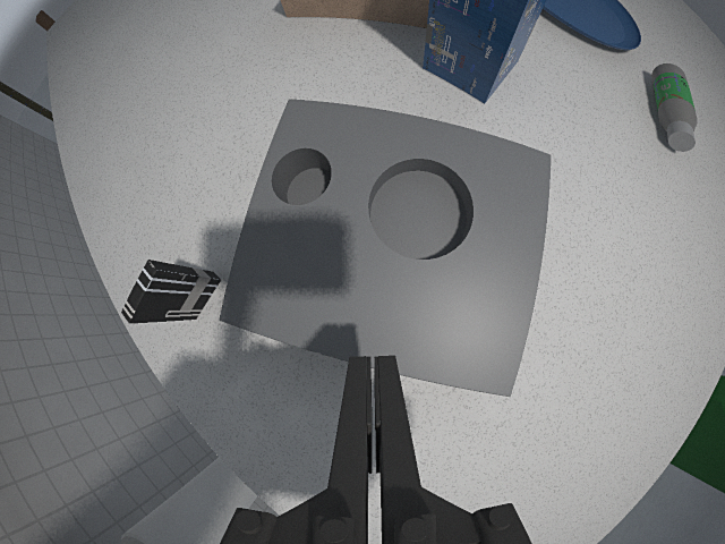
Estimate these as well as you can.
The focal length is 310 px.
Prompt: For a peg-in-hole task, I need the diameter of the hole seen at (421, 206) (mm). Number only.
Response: 54

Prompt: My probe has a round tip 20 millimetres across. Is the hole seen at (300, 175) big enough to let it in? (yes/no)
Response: yes

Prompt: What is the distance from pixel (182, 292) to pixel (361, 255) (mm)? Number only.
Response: 110

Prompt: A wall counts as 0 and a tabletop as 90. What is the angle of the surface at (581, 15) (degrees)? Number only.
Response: 90

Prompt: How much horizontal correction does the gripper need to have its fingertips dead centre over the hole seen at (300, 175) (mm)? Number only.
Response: 102

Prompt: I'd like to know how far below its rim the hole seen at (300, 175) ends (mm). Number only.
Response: 28

